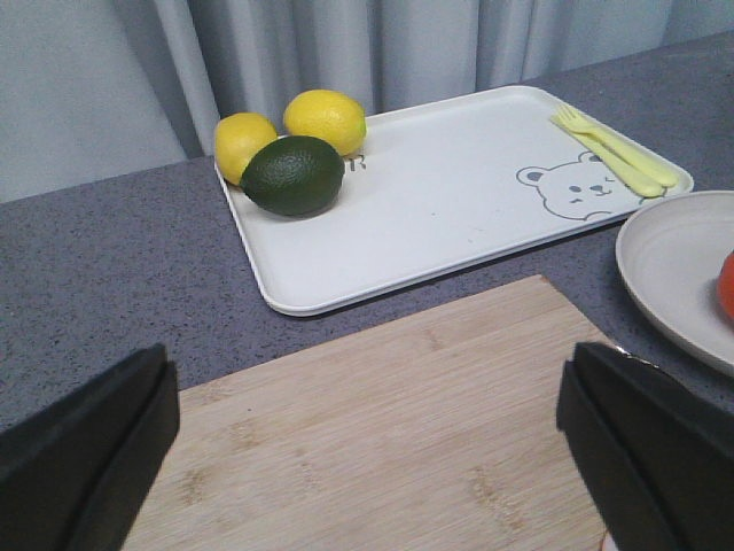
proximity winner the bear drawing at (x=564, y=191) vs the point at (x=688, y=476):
The point at (x=688, y=476)
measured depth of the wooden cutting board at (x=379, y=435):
29.8 centimetres
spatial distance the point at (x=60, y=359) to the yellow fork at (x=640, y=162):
49.2 centimetres
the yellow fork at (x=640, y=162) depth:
51.4 centimetres
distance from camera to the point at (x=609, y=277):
41.3 centimetres
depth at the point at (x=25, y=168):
52.5 centimetres
